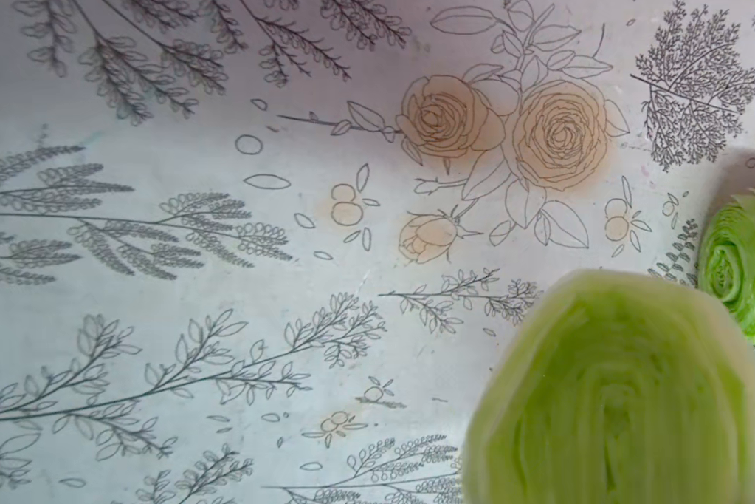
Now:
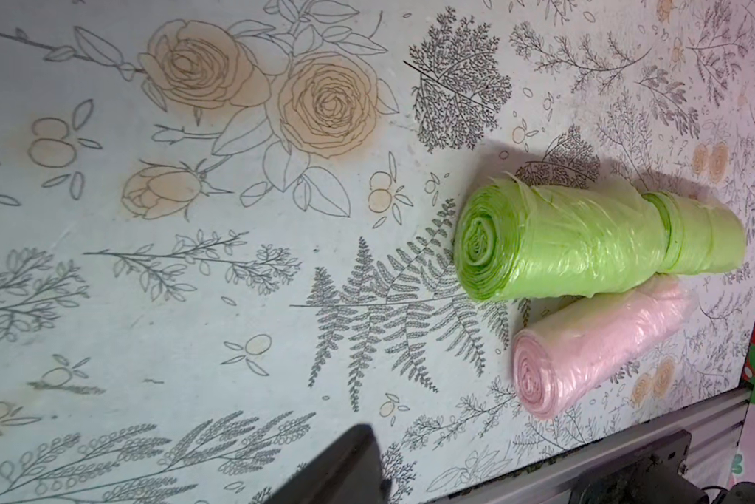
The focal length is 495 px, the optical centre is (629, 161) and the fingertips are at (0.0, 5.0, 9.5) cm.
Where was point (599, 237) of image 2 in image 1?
out of view
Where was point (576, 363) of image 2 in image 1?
out of view
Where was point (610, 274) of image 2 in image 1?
out of view
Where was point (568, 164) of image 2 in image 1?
out of view
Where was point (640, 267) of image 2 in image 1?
out of view
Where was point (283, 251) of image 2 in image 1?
[531, 285]
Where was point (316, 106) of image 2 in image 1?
[548, 139]
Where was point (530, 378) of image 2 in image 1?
out of view
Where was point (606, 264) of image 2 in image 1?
out of view
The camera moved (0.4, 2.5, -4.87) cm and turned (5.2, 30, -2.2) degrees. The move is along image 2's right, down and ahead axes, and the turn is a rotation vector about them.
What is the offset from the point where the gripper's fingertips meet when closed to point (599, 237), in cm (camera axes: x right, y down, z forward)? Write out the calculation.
In image 1: out of view, so can't triangulate
Estimated depth ≈ 27.4 cm
Right of the camera ≈ -1.7 cm
Down from the camera ≈ 4.0 cm
Offset = (right, down, depth) - fingertips = (-1.7, 4.0, 27.4) - (0.0, 5.0, 9.5) = (-1.7, -1.0, 17.9) cm
Would closing now pinch that exact spot? no
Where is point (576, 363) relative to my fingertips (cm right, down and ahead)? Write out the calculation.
In image 1: out of view, so can't triangulate
Estimated depth ≈ 29.2 cm
Right of the camera ≈ -3.1 cm
Down from the camera ≈ 11.1 cm
Offset = (right, down, depth) - fingertips = (-3.1, 11.1, 29.2) - (0.0, 5.0, 9.5) = (-3.1, 6.1, 19.7) cm
Would closing now pinch that exact spot? no
